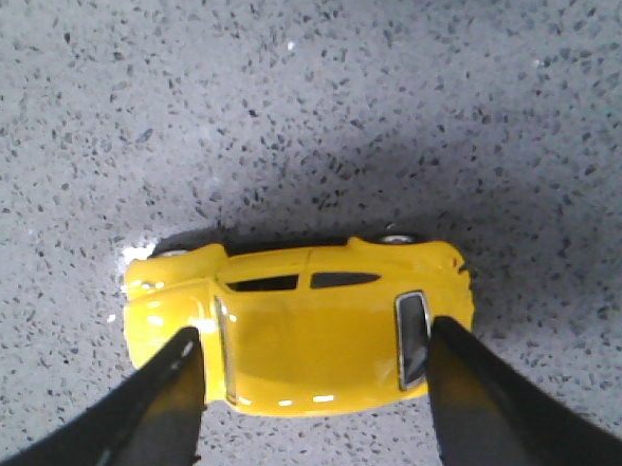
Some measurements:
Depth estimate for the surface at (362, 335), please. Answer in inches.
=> The camera is 5.3 inches from the surface at (362, 335).
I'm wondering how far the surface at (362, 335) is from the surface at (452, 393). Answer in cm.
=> Just about 3.8 centimetres.
